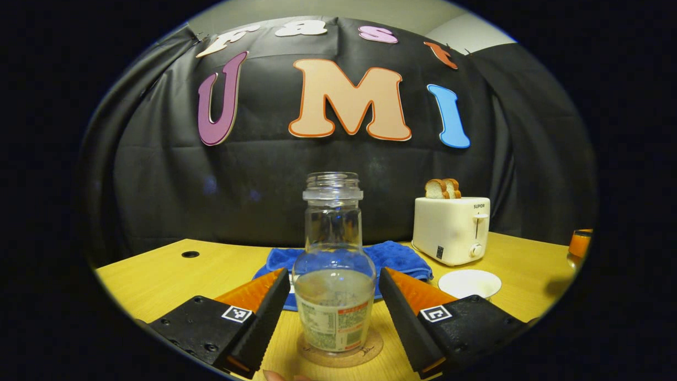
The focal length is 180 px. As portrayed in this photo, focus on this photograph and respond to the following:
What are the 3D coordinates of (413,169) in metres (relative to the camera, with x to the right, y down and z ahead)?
(0.197, -0.062, 0.430)

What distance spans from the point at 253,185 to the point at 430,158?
0.462 m

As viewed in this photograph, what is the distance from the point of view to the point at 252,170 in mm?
390

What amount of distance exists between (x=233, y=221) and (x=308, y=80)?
463 mm

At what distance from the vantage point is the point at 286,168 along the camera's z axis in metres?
0.404

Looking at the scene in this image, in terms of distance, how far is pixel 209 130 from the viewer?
0.356 metres

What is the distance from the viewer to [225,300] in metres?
0.068

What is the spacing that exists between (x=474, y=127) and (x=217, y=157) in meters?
0.756

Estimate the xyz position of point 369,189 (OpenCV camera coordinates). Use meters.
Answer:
(0.073, -0.004, 0.414)

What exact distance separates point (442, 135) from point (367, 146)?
0.223m

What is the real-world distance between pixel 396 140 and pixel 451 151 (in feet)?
0.556

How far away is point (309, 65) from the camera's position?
15.07 inches

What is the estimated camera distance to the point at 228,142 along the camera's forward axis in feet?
1.219

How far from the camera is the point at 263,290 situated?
90 mm

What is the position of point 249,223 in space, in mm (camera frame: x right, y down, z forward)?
(-222, 92, 392)

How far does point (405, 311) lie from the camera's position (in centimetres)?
6.9

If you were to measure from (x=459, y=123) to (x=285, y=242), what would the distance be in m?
0.618

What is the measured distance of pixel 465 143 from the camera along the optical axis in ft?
1.321
